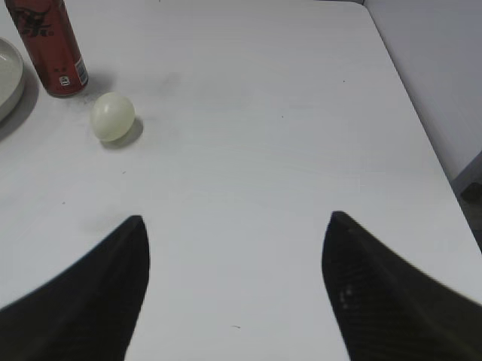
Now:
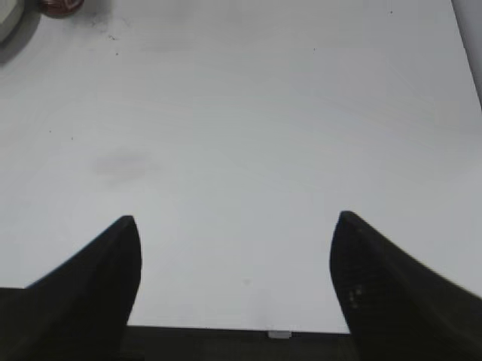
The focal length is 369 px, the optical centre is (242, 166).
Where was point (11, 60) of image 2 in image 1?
[9, 136]
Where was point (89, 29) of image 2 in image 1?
[84, 106]
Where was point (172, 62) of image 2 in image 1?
[159, 131]
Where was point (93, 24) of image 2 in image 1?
[86, 102]
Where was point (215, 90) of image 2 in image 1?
[199, 153]
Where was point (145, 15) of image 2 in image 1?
[134, 93]
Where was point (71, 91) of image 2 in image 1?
[65, 160]
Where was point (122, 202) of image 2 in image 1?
hidden
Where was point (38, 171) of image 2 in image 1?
[31, 235]
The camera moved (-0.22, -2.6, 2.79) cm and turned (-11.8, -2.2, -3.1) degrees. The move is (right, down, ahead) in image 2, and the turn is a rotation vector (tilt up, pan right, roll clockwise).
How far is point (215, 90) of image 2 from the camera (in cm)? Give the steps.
Same point in image 1: (199, 153)
Lens distortion: small
Without the rotation = (199, 153) rotated by (11.8, 2.2, 3.1) degrees = (215, 73)
Disparity in y = 73 − 90 = -17 px
Pixels from centre = 73 − 166 = -93 px
Depth = (focal length × move down − pixels from centre × move ahead) ÷ disparity = (369 × (-2.6) − (-93) × 2.79) ÷ (-17) = (-959.4 − (-259.47)) ÷ (-17) = -699.93 ÷ (-17) = 41.2 cm
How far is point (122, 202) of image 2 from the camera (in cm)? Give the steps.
Same point in image 1: hidden, so can't triangulate
Depth ≈ 34.8 cm
